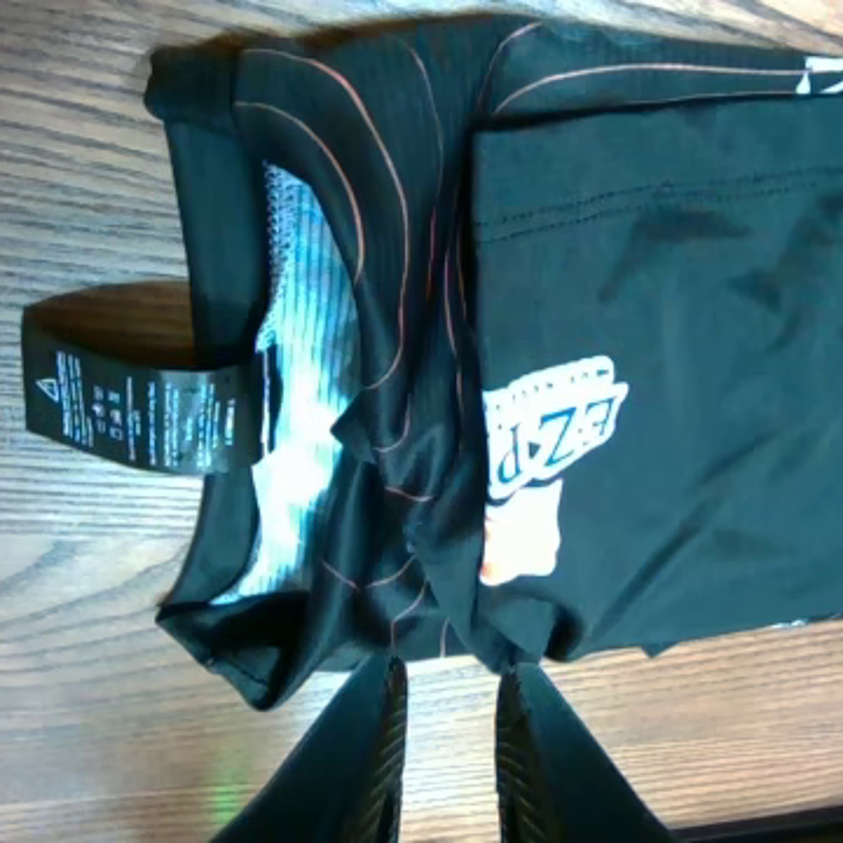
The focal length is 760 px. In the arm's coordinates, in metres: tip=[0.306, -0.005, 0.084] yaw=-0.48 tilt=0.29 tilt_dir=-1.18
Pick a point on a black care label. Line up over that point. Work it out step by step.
Black care label: pixel (165, 420)
Where the gripper would land: (369, 370)
Gap right in the picture ≈ -0.043 m
Gap up in the picture ≈ -0.010 m
Picture right, in the arm's axes = (cos(yaw), sin(yaw)) = (cos(-0.48), sin(-0.48)) = (0.887, -0.462)
Picture up, in the arm's axes = (-sin(yaw), cos(yaw)) = (0.462, 0.887)
Move = gap right · picture right + gap up · picture up = -0.043 · (0.887, -0.462) + (-0.010) · (0.462, 0.887) = (-0.043, 0.011) m
Goal = tip + move = (0.306, -0.005) + (-0.043, 0.011) = (0.263, 0.006) m
Length of the move = √((-0.043)² + 0.011²) = 0.044 m
Lined up before moving (within 0.02 m)? 0.044 ≥ 0.02, so no
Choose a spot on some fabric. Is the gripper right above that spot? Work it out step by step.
Fabric: pixel (773, 378)
Where the gripper would land: (369, 370)
Gap right in the picture ≈ 0.107 m
Gap up in the picture ≈ -0.026 m
Picture right, in the arm's axes = (cos(yaw), sin(yaw)) = (cos(-0.48), sin(-0.48)) = (0.887, -0.462)
Picture up, in the arm's axes = (-sin(yaw), cos(yaw)) = (0.462, 0.887)
Move = gap right · picture right + gap up · picture up = 0.107 · (0.887, -0.462) + (-0.026) · (0.462, 0.887) = (0.083, -0.072) m
Goal = tip + move = (0.306, -0.005) + (0.083, -0.072) = (0.389, -0.077) m
Length of the move = √(0.083² + (-0.072)²) = 0.110 m
Lined up (within 0.02 m)? 0.110 ≥ 0.02, so no
